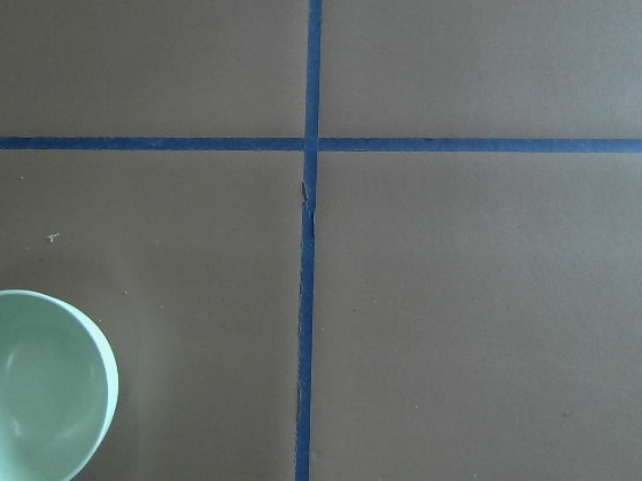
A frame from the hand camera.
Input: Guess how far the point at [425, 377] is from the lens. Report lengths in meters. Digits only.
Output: 0.390
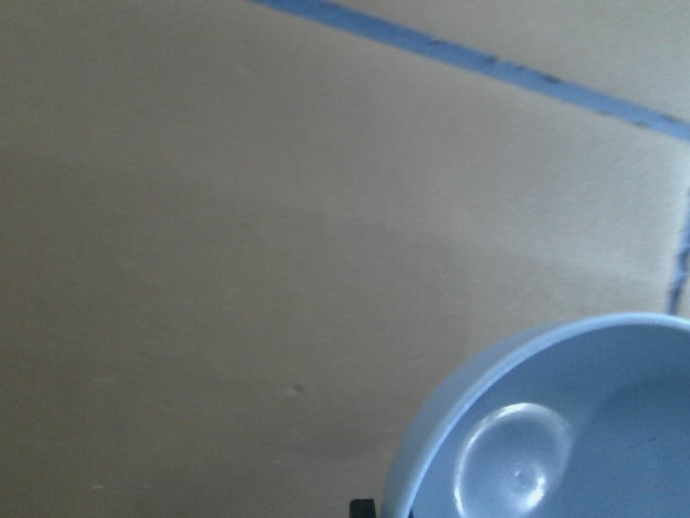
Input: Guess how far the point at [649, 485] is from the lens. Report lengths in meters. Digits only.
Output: 0.189
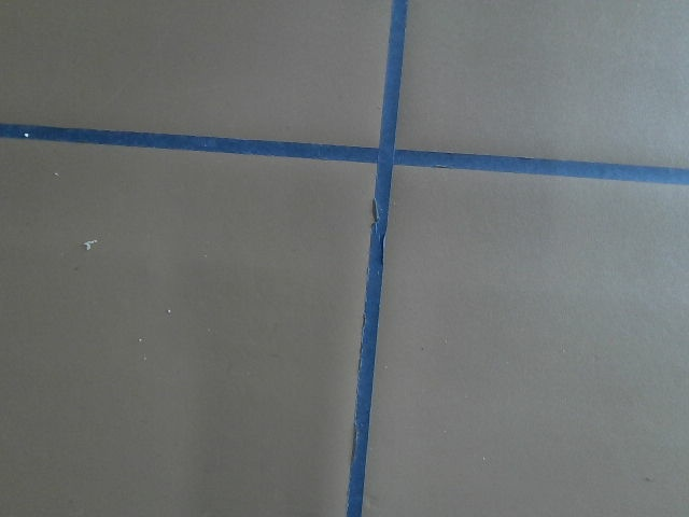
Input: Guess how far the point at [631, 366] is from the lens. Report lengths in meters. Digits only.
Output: 0.319
